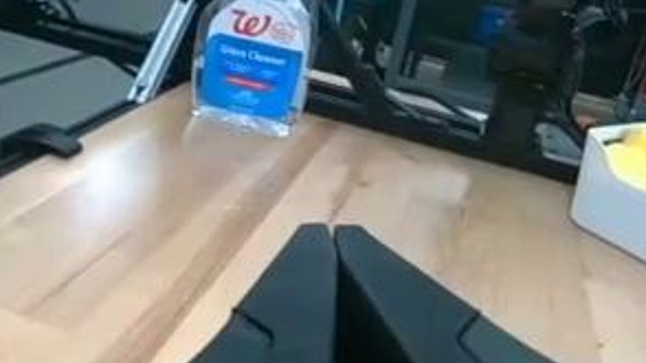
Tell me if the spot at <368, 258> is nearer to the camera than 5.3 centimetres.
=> no
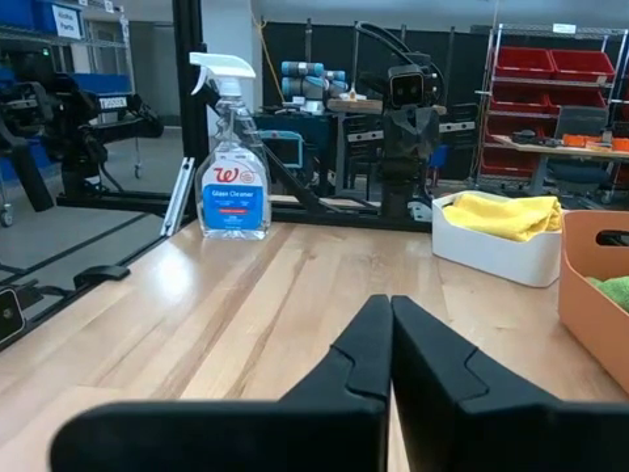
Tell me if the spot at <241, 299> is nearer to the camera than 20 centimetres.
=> no
